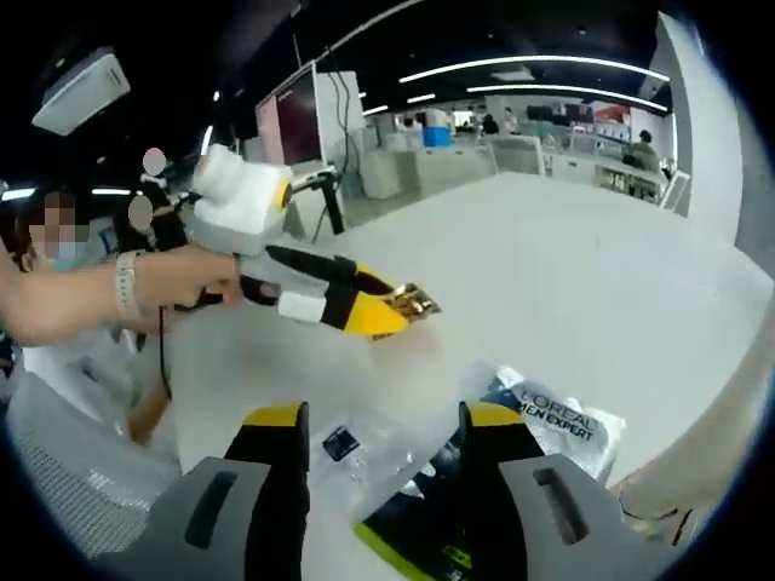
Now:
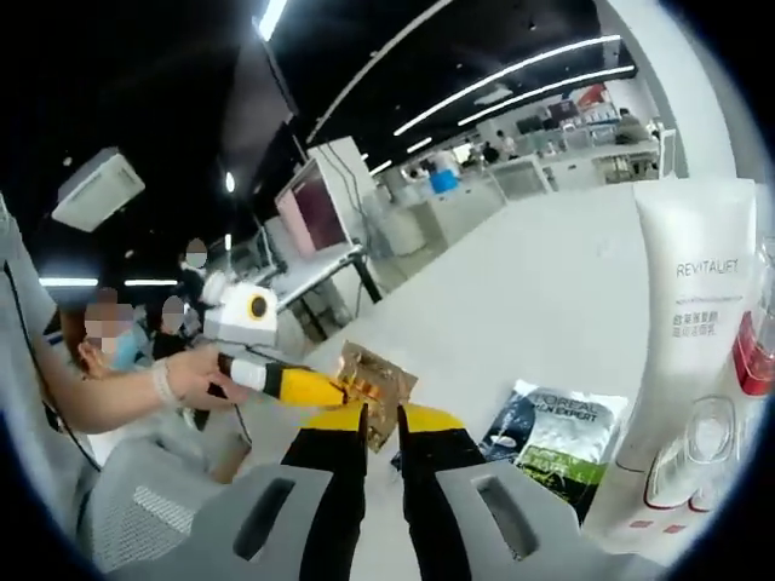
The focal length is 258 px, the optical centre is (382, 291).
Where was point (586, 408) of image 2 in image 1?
[582, 422]
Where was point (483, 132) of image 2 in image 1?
[490, 105]
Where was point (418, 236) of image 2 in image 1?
[394, 183]
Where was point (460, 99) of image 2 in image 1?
[479, 67]
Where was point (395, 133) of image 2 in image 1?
[401, 80]
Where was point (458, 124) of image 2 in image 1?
[467, 89]
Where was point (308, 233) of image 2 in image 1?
[281, 146]
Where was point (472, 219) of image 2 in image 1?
[455, 181]
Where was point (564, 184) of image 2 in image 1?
[560, 176]
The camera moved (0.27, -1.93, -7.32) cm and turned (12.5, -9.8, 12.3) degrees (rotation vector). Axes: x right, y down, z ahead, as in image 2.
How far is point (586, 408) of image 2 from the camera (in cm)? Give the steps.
Match in image 1: (582, 422)
Lens distortion: too large to triangulate
Estimated depth ~ 15.0 cm
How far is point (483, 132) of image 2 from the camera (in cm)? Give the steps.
Match in image 1: (490, 105)
Lens distortion: too large to triangulate
Estimated depth ~ 403.4 cm
